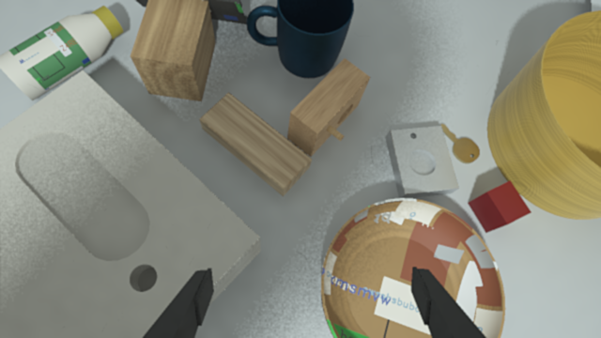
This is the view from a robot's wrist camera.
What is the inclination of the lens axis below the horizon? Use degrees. 69 deg
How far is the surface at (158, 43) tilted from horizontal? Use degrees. 0 deg
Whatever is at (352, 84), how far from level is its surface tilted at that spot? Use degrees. 0 deg
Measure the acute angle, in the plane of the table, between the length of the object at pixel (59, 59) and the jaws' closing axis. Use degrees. 44 deg
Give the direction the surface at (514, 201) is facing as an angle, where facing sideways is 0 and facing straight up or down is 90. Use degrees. 90 deg
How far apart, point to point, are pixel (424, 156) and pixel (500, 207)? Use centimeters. 8.3 centimeters
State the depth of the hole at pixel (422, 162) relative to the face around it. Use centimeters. 0.6 centimeters
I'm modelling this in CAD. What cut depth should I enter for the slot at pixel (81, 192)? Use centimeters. 0.4 centimeters
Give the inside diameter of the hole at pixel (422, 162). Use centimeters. 2.7 centimeters
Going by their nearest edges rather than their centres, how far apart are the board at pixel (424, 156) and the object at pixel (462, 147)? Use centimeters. 0.7 centimeters
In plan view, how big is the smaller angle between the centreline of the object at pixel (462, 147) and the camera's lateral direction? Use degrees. 51 deg
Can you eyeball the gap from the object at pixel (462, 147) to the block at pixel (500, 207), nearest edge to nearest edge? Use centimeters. 3.4 centimeters
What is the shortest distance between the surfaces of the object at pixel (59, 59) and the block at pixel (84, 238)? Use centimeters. 4.3 centimeters
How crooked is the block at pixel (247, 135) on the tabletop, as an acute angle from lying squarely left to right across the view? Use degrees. 40 deg
